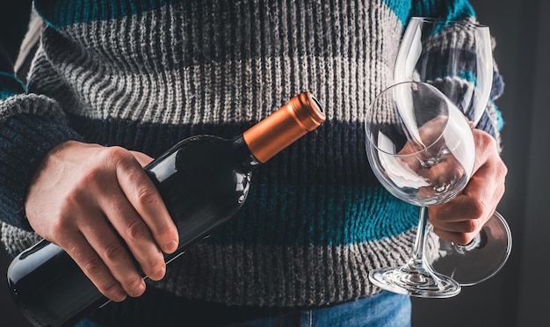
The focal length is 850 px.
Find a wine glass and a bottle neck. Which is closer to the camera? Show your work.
Wine glass: at (470, 93), depth ≈ 68.1 cm
Bottle neck: at (284, 127), depth ≈ 59.9 cm
Depths: 59.9 < 68.1
Closer: bottle neck
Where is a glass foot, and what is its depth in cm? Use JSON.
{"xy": [415, 282], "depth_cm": 67.6}
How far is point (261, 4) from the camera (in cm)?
72.2
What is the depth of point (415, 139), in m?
0.658
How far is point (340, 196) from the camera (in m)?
0.731
